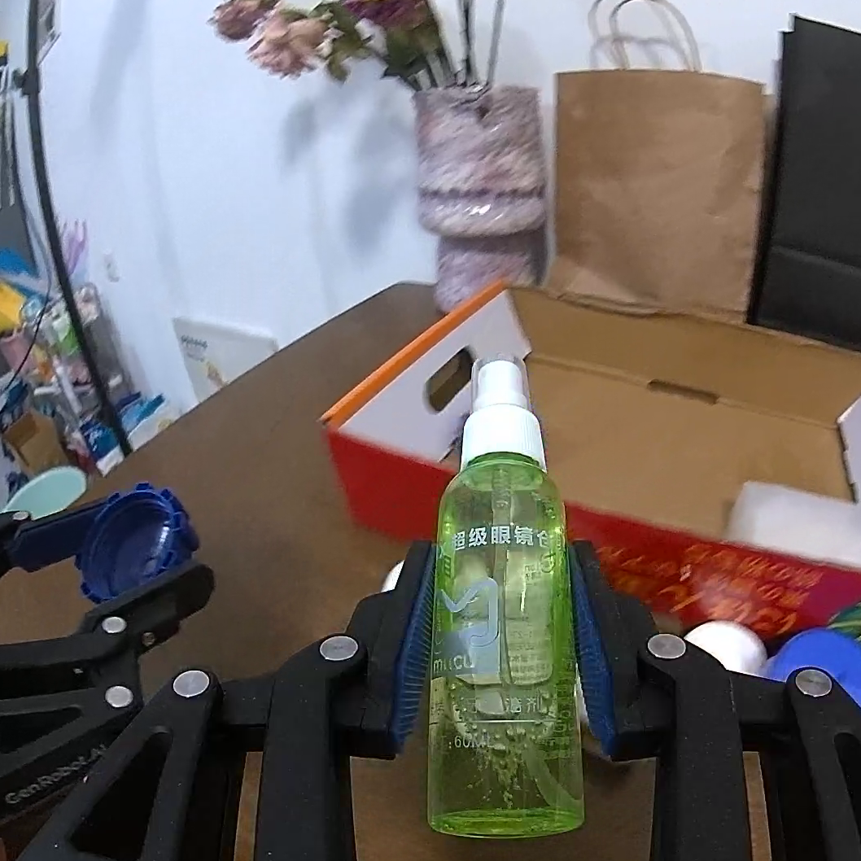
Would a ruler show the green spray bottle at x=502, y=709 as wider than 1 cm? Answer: Yes.
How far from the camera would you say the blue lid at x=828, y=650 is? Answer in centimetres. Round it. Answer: 16 cm, roughly.
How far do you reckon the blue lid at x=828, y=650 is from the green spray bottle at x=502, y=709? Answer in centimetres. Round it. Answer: Around 17 cm.
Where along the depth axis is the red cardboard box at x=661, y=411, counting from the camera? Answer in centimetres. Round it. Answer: Its depth is about 37 cm.
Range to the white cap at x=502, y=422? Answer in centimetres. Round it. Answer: I'd say 13 cm.
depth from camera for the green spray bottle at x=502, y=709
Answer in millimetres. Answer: 78 mm, roughly.
